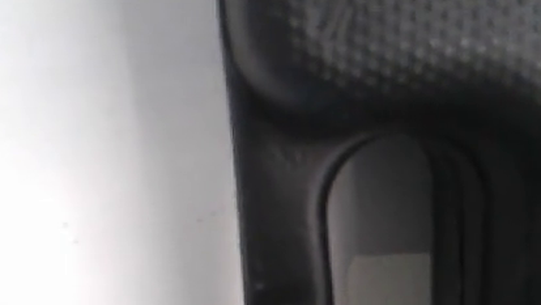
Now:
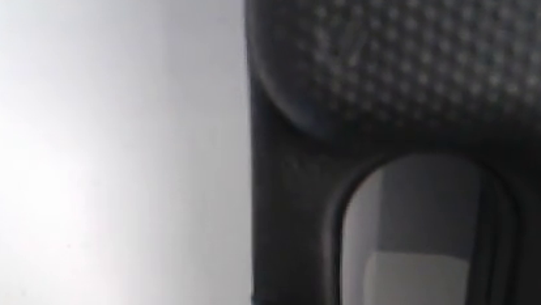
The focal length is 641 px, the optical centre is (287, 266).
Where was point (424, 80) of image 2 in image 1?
moved
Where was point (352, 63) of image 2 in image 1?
moved
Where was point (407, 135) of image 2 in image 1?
moved
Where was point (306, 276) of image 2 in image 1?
moved
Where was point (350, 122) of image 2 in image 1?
moved
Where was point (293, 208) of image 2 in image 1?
moved
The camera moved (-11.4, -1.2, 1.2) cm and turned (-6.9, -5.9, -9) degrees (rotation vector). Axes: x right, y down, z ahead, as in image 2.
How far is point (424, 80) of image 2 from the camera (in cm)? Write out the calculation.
Match in image 1: it moved, so can't triangulate
Estimated depth ≈ 8.1 cm
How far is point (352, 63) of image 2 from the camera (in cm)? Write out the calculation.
Match in image 1: it moved, so can't triangulate
Estimated depth ≈ 8.1 cm
